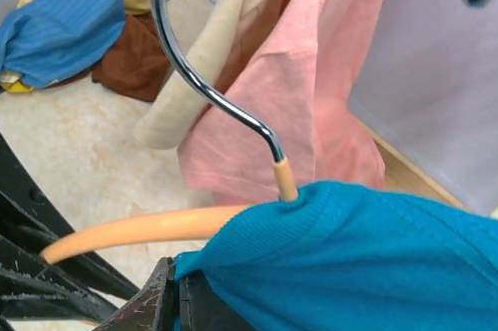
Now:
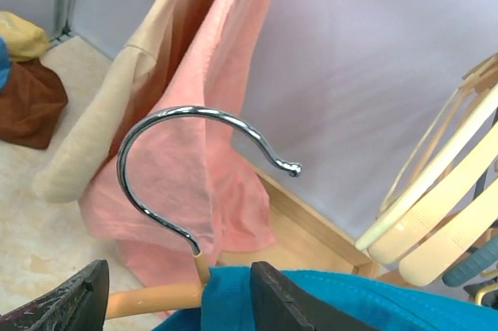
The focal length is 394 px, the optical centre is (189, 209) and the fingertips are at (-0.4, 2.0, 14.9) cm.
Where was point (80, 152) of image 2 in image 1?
[181, 96]
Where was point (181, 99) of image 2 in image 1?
[291, 35]
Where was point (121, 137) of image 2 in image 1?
[225, 85]
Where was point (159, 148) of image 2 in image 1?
[262, 93]
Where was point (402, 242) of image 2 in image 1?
out of view
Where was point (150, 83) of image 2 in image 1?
[259, 23]
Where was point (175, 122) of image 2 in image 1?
[282, 62]
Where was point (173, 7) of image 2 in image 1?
out of view
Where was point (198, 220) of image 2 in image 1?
[299, 176]
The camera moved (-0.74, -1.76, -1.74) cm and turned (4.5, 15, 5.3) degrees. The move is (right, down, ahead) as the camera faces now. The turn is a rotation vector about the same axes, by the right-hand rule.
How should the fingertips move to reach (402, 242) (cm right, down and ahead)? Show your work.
Same point in image 1: out of view, so can't triangulate
Estimated depth ≈ 30.6 cm
Right of the camera ≈ 16.7 cm
Down from the camera ≈ 2.6 cm
Offset = (right, down, depth) - fingertips = (16.7, 2.6, 30.6) - (-0.4, 2.0, 14.9) = (17.1, 0.6, 15.7) cm
Would the fingertips close on that exact spot? no
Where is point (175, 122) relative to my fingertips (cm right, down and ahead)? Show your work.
Same point in image 1: (282, 62)
Lens distortion: small
Without the rotation = (282, 62) rotated by (-4.5, -15, -5.3) degrees = (164, 96)
Disparity in y = 96 - 122 = -26 px
Pixels from centre = 96 - 209 = -113 px
Depth = (focal length · move down - pixels from centre · move ahead) / disparity = (394 · (-1.76) - (-113) · (-1.74)) / (-26) = (-693.44 - 196.62) / (-26) = -890.06 / (-26) = 34.2 cm
Right of the camera = (x - centre x) · depth / focal length = (175 - 189) · 34.2 / 394 = -1.2 cm
Down from the camera = (y - centre y) · depth / focal length = (122 - 209) · 34.2 / 394 = -7.6 cm
Offset = (right, down, depth) - fingertips = (-1.2, -7.6, 34.2) - (-0.4, 2.0, 14.9) = (-0.8, -9.6, 19.3) cm
Would the fingertips close on that exact spot? no
